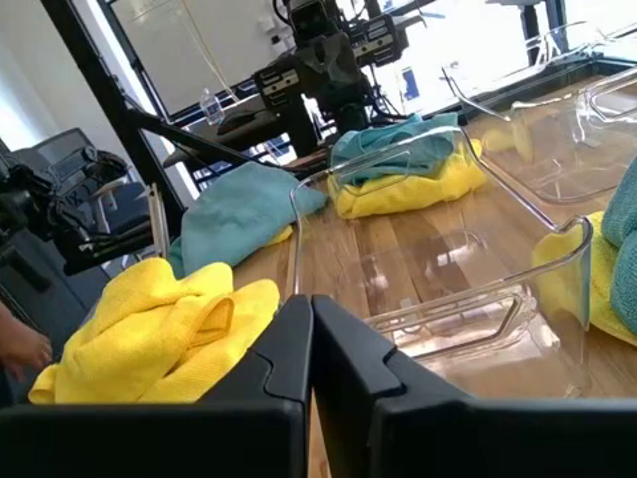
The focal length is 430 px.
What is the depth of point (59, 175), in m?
0.91
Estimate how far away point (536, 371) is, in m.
0.27
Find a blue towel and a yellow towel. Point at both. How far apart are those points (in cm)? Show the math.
Blue towel: at (420, 163), depth ≈ 51.1 cm
Yellow towel: at (388, 194), depth ≈ 51.5 cm
Difference across the image ≈ 5.2 cm
Depth difference = 51.5 - 51.1 = 0.4 cm
Straight-line distance = √(difference across the image² + depth difference²) = √(5.2² + 0.4²) = 5.2 cm
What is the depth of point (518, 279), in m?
0.20
